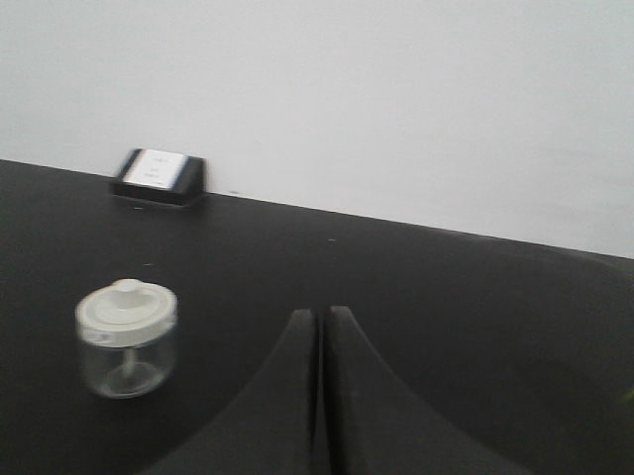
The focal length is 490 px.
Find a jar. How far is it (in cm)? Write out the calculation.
Position in the image: (126, 321)
Opposite edges: (126, 279), (126, 397)
Apparent span = 397 - 279 = 118 px
True span ≈ 10.5 cm
Depth = focal length · true span / apparent span = 490 · 10.5 / 118 = 43.6 cm
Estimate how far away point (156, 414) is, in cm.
43.5
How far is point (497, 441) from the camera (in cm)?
43.7
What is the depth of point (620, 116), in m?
0.765
